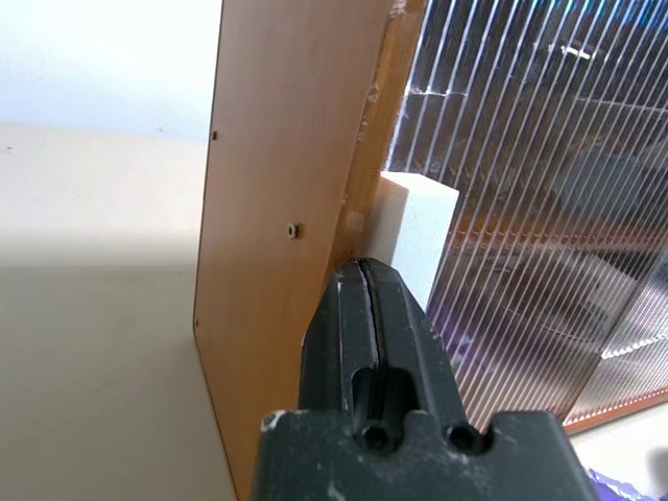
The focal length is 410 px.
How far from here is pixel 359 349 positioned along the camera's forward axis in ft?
0.229

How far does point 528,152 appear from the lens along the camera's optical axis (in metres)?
0.136

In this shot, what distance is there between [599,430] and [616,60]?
0.216m

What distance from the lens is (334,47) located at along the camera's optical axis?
0.103 metres

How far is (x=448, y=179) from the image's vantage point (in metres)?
0.128

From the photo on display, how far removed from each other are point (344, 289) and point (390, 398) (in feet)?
0.075

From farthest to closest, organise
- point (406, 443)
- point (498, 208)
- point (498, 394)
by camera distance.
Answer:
point (498, 394) → point (498, 208) → point (406, 443)

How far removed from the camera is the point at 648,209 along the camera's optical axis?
0.174 m

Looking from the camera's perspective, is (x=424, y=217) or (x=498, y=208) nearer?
(x=424, y=217)

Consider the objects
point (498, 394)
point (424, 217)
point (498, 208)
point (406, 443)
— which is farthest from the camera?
point (498, 394)

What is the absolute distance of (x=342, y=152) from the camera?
0.101 metres

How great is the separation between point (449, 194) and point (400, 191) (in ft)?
0.049

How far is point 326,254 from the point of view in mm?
108

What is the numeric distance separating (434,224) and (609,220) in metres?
0.104

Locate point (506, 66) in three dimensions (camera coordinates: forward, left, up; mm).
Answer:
(116, -49, 53)

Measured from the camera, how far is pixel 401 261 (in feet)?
0.351

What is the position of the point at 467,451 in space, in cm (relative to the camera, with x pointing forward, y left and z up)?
(6.1, -2.0, -3.0)

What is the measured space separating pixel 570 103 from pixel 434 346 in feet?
0.344

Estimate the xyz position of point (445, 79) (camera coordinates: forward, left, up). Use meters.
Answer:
(0.111, -0.030, 0.047)

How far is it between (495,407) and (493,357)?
1.25 inches

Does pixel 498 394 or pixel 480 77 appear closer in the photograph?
pixel 480 77

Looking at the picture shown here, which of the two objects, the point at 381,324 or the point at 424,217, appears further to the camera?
the point at 424,217

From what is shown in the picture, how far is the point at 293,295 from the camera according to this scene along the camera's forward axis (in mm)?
123
